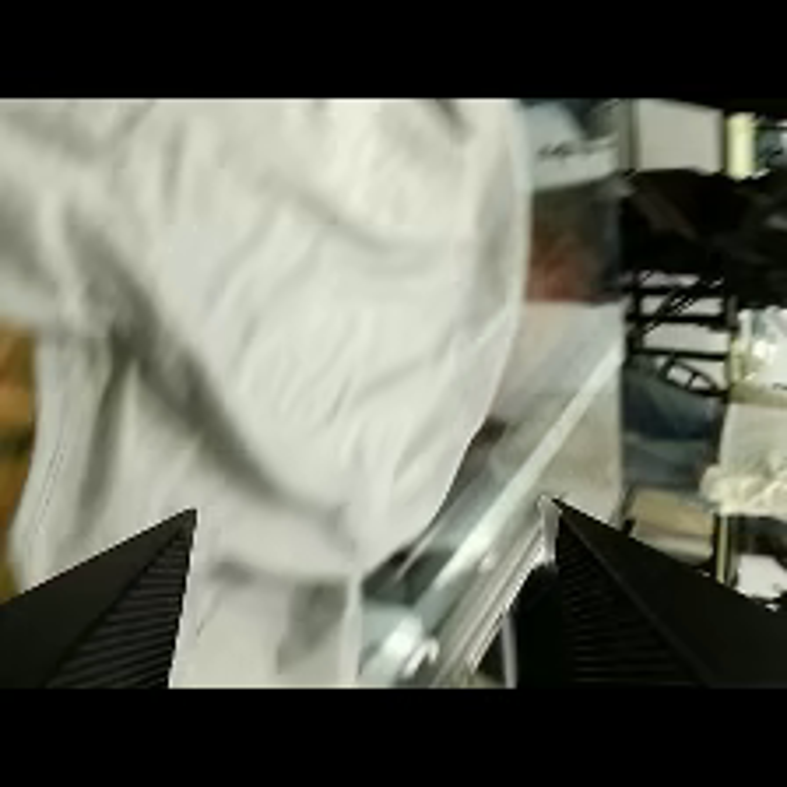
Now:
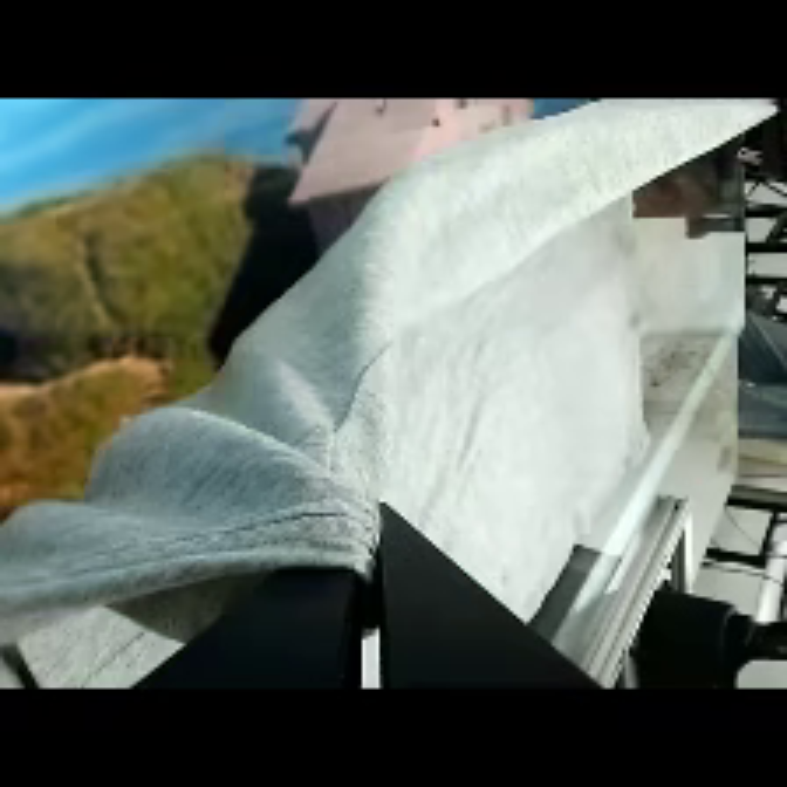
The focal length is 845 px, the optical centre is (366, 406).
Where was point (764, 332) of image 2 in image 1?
[653, 392]
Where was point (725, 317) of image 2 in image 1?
[605, 344]
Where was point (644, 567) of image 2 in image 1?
[522, 554]
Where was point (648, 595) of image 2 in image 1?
[523, 577]
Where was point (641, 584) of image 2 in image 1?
[517, 568]
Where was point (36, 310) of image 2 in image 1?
out of view
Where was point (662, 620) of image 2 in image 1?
[535, 599]
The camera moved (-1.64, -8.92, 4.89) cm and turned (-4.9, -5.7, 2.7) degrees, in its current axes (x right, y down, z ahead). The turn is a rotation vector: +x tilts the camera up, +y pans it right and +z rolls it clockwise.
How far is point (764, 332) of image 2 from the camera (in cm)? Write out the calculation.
Match in image 1: (653, 392)
Lens distortion: small
Without the rotation = (653, 392) rotated by (4.9, 5.7, -2.7) degrees = (750, 301)
Disparity in y = 301 - 332 = -31 px
Pixels from centre = 301 - 406 = -105 px
Depth = (focal length × move down - pixels from centre × move ahead) / disparity = (845 × (-8.92) - (-105) × 4.89) / (-31) = (-7537.4 - (-513.45)) / (-31) = -7023.95 / (-31) = 226.6 cm
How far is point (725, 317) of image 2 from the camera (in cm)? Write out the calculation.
Match in image 1: (605, 344)
Lens distortion: small
Without the rotation = (605, 344) rotated by (4.9, 5.7, -2.7) degrees = (697, 253)
Disparity in y = 253 - 317 = -64 px
Pixels from centre = 253 - 406 = -153 px
Depth = (focal length × move down - pixels from centre × move ahead) / disparity = (845 × (-8.92) - (-153) × 4.89) / (-64) = (-7537.4 - (-748.17)) / (-64) = -6789.23 / (-64) = 106.1 cm
